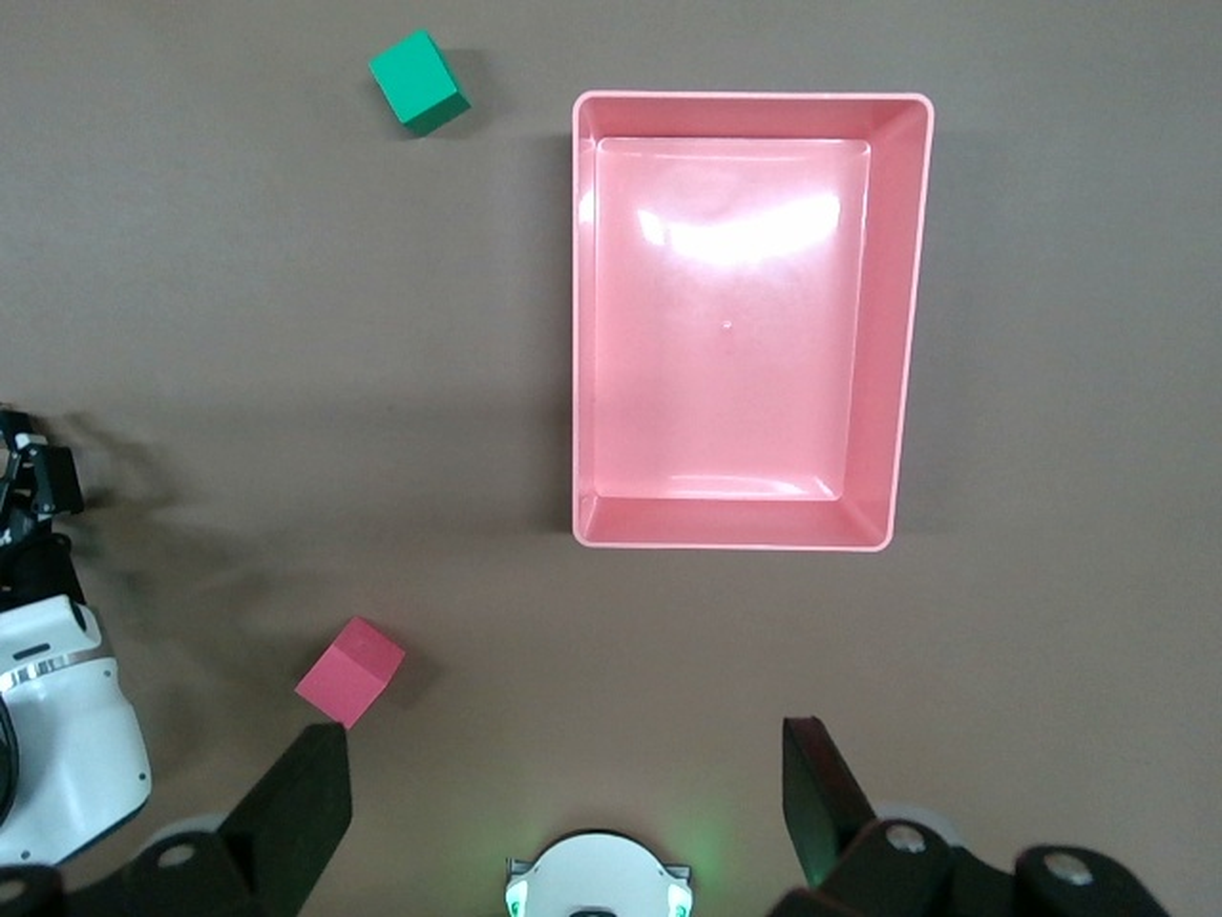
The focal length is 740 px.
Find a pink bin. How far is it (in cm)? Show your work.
Location: (749, 220)
Endpoints: (750, 546), (753, 94)
Size in pixels = √((753 - 750)² + (546 - 94)²) = 452 px
Real size ≈ 32.8 cm
Depth = focal length · real size / size in pixels = 740 · 32.8 / 452 = 53.7 cm
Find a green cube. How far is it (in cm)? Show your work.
Location: (422, 90)
Endpoints: (390, 101), (447, 67)
Size in pixels = √((447 - 390)² + (101 - 67)²) = 66 px
Real size ≈ 4.9 cm
Depth = focal length · real size / size in pixels = 740 · 4.9 / 66 = 54.9 cm
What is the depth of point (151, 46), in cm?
57.8
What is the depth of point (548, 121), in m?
0.58
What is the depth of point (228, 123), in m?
0.59
